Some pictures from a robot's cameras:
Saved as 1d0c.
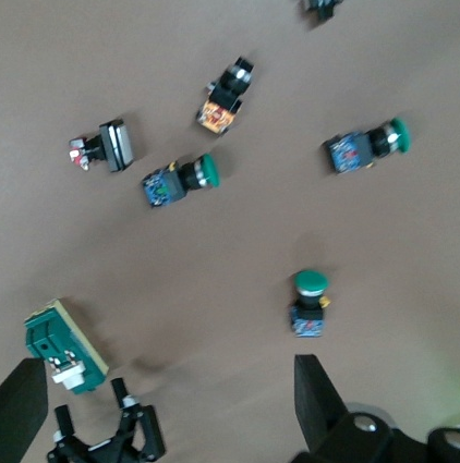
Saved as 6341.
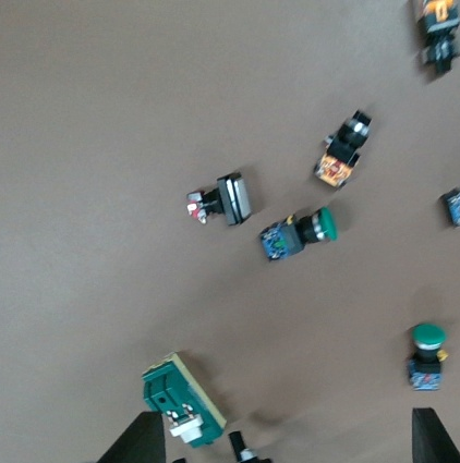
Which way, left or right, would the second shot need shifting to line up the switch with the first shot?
Left.

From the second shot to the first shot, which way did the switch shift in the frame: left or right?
Left.

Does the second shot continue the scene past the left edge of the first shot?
Yes.

